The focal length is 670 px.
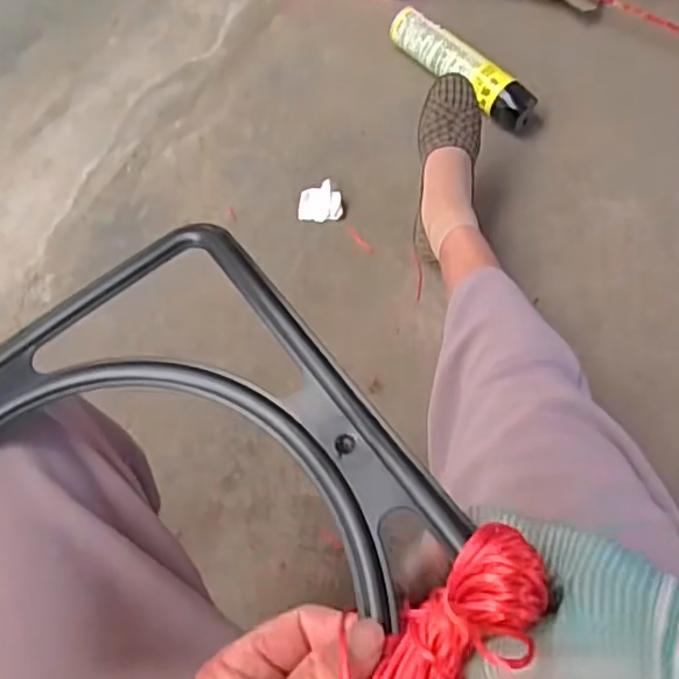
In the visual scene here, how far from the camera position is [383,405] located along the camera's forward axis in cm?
87.2

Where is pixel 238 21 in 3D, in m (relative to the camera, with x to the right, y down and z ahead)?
(-0.175, -0.552, 1.164)

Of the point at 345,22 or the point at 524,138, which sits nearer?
the point at 524,138

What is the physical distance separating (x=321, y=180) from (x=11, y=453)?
73.3 cm

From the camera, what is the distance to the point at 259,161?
3.393ft

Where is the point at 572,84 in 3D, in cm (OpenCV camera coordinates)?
(37.8, -41.4, 108.8)

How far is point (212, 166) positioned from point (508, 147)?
0.455 m

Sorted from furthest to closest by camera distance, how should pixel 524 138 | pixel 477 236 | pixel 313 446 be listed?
pixel 524 138 > pixel 477 236 > pixel 313 446

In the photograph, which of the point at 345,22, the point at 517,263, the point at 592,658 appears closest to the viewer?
the point at 592,658

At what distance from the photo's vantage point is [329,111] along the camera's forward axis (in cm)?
107.0

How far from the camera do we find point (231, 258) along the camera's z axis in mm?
357

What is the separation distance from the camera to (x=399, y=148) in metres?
1.020

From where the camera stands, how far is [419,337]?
0.898 m

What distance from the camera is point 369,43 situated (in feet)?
3.663

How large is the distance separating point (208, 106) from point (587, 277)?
646mm

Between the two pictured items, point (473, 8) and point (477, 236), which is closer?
point (477, 236)

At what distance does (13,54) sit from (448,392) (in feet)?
3.292

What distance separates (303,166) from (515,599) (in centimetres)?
88.0

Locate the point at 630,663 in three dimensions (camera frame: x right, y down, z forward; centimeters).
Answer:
(9.9, 11.0, 22.9)

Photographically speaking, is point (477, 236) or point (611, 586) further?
point (477, 236)

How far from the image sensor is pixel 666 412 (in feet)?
2.787

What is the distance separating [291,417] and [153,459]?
1.951 ft

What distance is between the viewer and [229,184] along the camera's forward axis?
101.2 centimetres
